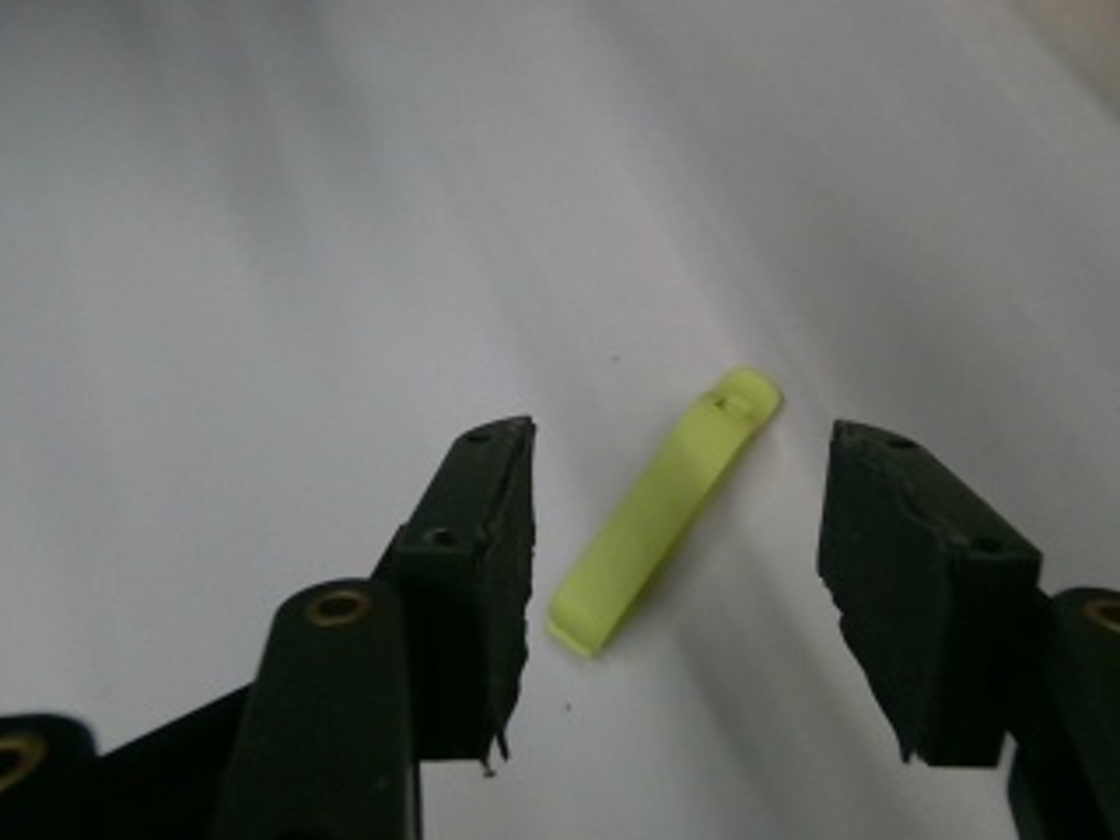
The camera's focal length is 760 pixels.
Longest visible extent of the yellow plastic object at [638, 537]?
Approx. 7 cm.
